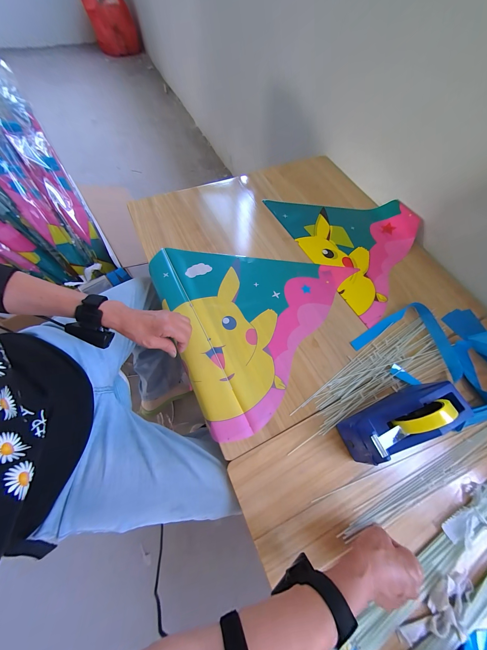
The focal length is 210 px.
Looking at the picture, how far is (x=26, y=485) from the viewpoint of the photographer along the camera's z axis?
0.688 ft

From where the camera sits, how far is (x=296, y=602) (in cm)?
24.0

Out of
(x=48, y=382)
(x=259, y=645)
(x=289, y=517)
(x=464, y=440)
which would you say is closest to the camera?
(x=259, y=645)

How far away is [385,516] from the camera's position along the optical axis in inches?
14.53

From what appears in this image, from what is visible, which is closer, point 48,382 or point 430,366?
point 48,382

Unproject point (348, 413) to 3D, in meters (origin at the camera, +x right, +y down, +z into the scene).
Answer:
(0.216, 0.181, 0.432)

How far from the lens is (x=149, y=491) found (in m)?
0.355

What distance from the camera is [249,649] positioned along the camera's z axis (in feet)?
0.656

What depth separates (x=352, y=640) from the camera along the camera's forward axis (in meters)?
0.303

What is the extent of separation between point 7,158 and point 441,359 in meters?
1.249

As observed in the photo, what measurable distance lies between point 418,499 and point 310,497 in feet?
0.649

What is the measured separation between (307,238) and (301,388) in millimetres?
451

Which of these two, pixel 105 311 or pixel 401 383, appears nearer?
pixel 105 311

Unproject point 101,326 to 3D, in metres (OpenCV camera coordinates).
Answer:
(-0.245, 0.002, 0.362)

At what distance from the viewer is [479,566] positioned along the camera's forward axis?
347 mm

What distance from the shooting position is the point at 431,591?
329mm

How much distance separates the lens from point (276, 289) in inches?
21.97

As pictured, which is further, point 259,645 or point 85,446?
point 85,446

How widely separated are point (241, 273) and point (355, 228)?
410 mm

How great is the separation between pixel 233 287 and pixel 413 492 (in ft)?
1.822

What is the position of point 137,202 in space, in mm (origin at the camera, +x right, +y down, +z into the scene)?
(-334, -385, 661)

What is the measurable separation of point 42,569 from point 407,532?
100.5 cm

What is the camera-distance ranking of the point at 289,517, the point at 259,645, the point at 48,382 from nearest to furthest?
the point at 259,645
the point at 48,382
the point at 289,517
